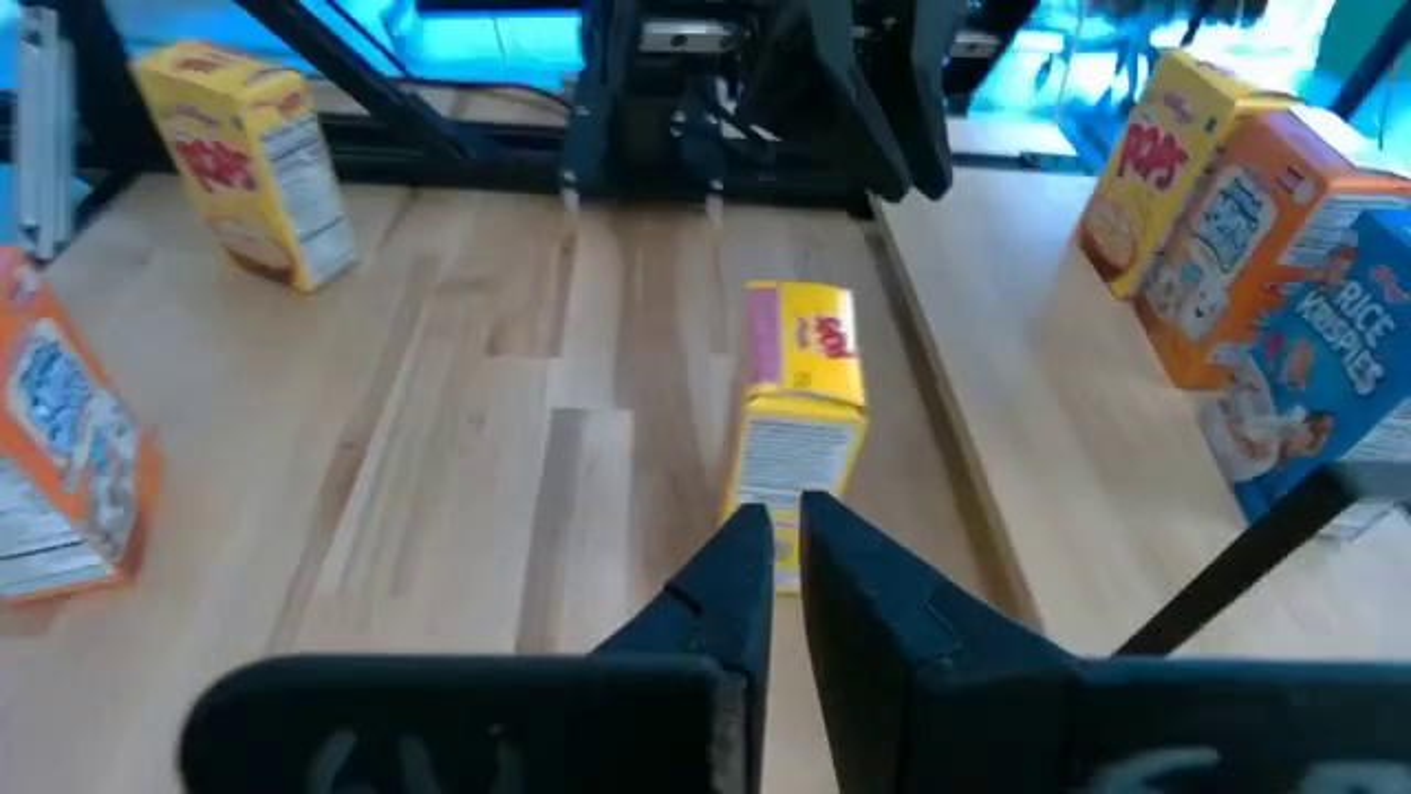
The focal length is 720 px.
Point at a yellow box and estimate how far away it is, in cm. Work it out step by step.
Location: (1198, 100)
Edges: (1083, 249), (1231, 76)
Apparent span = sqrt((1231 - 1083)**2 + (249 - 76)**2) = 228 px
True span ~ 12.3 cm
Distance from the camera = focal length * true span / apparent span = 720 * 12.3 / 228 = 38.8 cm
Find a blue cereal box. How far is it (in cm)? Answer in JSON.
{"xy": [1310, 406], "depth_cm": 29.2}
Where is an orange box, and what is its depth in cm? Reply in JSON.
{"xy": [1301, 175], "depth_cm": 30.8}
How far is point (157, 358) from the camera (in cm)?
38.8
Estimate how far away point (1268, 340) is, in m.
0.320
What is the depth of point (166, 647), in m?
0.281
